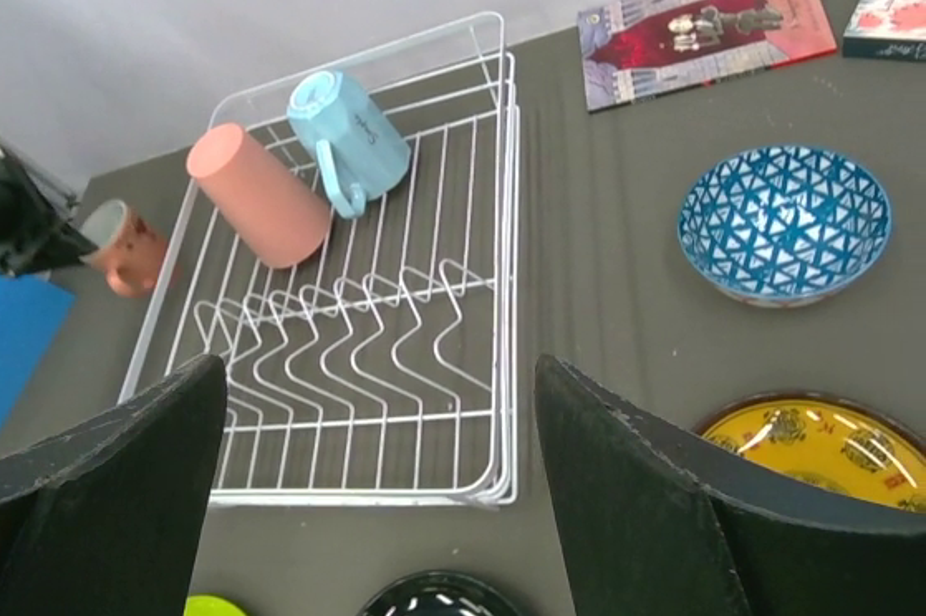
Straight-line range from the fingertips to the plate at [829, 441]: thirty-six centimetres.
